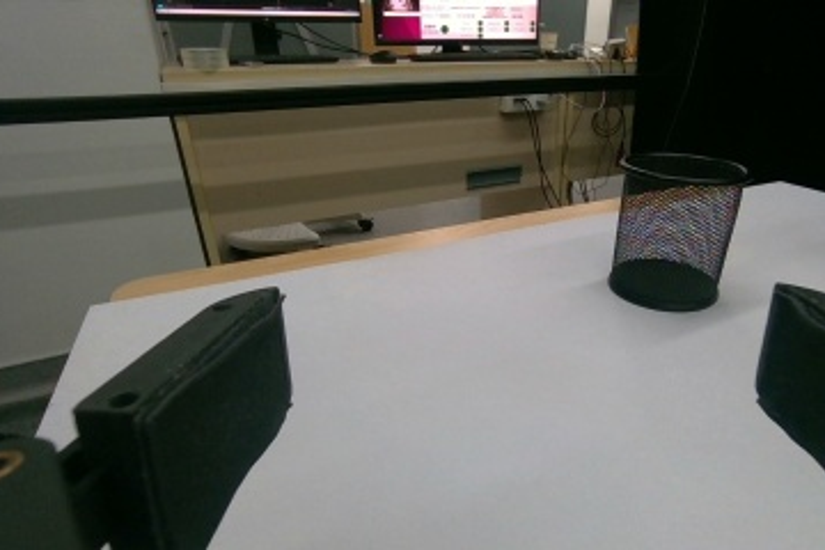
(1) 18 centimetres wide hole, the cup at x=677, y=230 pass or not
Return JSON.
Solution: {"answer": true}
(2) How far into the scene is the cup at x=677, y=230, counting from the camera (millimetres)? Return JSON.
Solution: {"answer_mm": 336}
